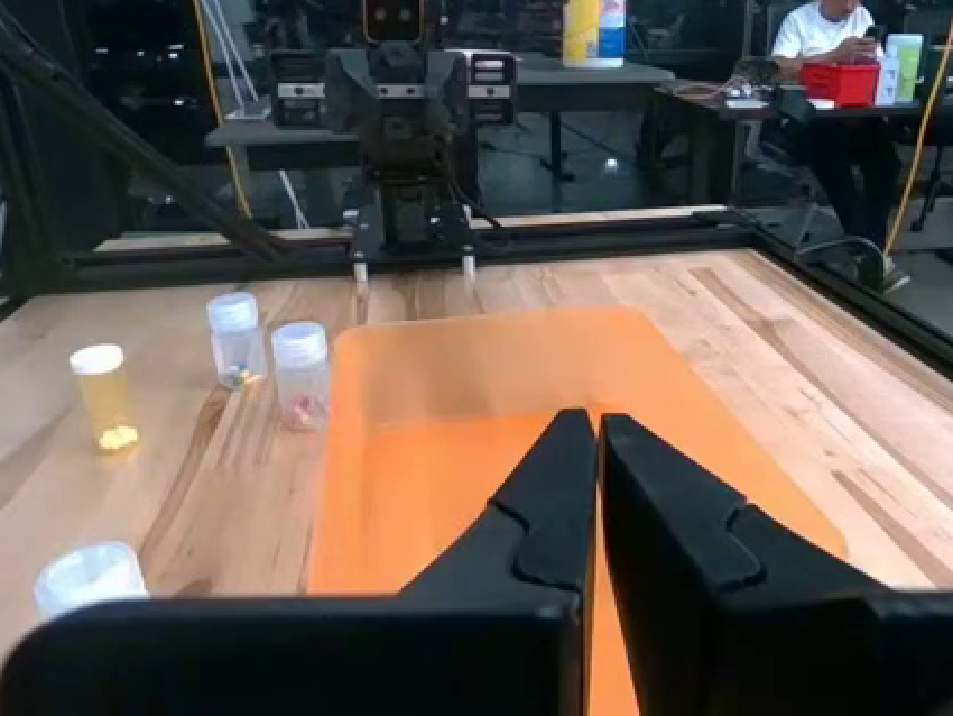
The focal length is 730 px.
> camera to the bottle seen at x=301, y=337 distance pls
Tell me briefly.
Close to 44.5 cm.
> Sideways adjustment for the bottle seen at x=301, y=337? Tell me briefly.
Estimate: 15.4 cm to the left.
